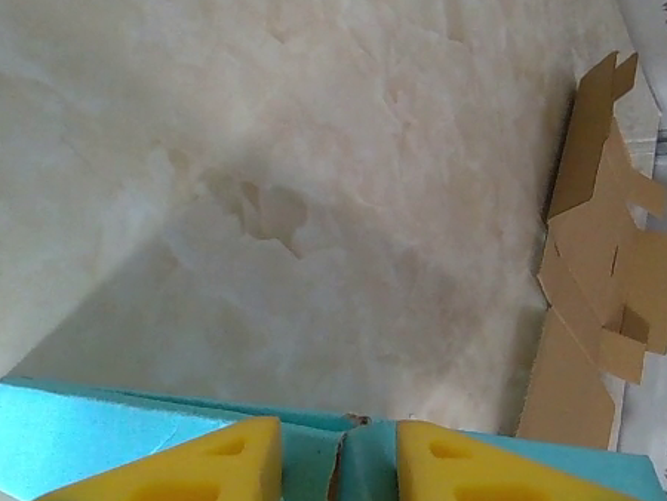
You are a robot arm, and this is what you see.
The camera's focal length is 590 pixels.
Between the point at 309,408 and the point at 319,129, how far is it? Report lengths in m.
The real-world distance between the point at 319,129 and the point at 309,408 is approximately 0.13m.
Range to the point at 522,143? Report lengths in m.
The depth of the point at 522,143 is 0.44m.
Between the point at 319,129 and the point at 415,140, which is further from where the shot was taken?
Comparing the point at 319,129 and the point at 415,140, the more distant object is the point at 415,140.
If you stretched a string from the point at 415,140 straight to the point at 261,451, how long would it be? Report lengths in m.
A string stretched from the point at 415,140 to the point at 261,451 would measure 0.27m.
